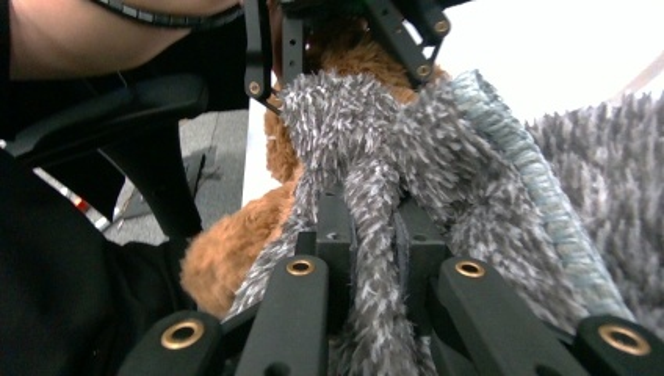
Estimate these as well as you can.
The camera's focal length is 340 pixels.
which is nearer, pixel (332, 97) or pixel (584, 285)
Pixel (584, 285).
which is nearer, pixel (368, 188) or pixel (323, 21)
Pixel (368, 188).
which is nearer, pixel (47, 126) or pixel (407, 234)
Pixel (407, 234).
Give the depth of the grey cloth near (470, 157) relative to the camera. A rough figure will do.
Around 9 centimeters.
Based on this photo, what's the distance between pixel (323, 21) and the grey cloth near (470, 157)? A rough figure will do.
Around 14 centimeters.
Give me the range from the camera to pixel (400, 213). A rough figure will do.
Around 9 centimeters.
Quick check: how far is pixel (47, 126) from pixel (400, 213)? A rough figure will do.
Around 49 centimeters.
how far is pixel (407, 234) from pixel (584, 285) in real life
A rough figure will do.
Around 4 centimeters.
